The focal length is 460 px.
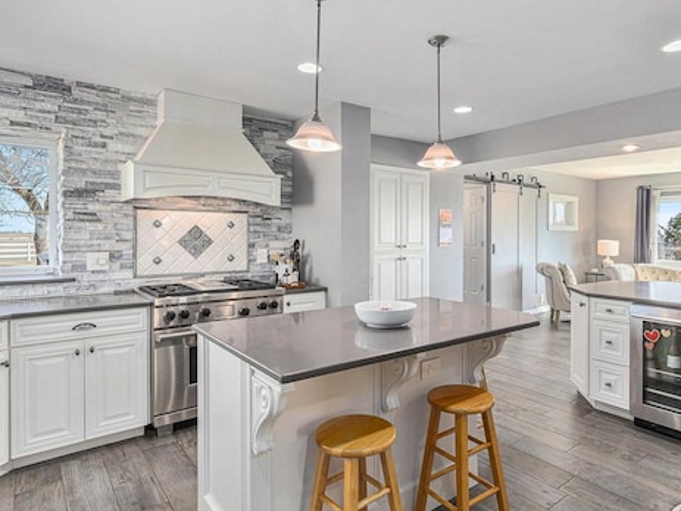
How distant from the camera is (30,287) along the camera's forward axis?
10.9ft

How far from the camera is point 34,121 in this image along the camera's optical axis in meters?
3.37

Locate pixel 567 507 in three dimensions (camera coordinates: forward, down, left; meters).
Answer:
(2.15, 1.24, -1.12)

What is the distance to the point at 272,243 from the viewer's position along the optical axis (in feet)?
14.4

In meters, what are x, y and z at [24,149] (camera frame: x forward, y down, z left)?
(3.49, -0.76, 2.25)

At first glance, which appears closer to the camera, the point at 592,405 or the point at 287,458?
the point at 287,458

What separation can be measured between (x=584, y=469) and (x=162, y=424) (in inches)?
106

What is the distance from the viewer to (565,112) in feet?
13.1

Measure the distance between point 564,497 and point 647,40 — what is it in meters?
2.57

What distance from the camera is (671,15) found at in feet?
7.35

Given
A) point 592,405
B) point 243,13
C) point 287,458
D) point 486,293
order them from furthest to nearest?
point 486,293, point 592,405, point 243,13, point 287,458

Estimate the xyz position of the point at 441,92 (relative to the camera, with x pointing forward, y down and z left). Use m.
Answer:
(3.52, -1.27, -0.80)

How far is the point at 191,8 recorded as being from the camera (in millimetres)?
2361

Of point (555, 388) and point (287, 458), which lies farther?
point (555, 388)

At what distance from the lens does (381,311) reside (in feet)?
6.58

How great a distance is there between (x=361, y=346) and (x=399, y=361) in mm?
282

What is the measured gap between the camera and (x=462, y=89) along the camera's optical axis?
3.46m

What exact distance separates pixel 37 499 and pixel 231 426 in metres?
1.40

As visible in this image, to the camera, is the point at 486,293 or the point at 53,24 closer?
the point at 53,24

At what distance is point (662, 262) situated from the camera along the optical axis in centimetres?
772

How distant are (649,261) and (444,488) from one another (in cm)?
763

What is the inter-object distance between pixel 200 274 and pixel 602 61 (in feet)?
11.2

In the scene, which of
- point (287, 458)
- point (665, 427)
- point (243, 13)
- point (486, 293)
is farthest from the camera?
point (486, 293)
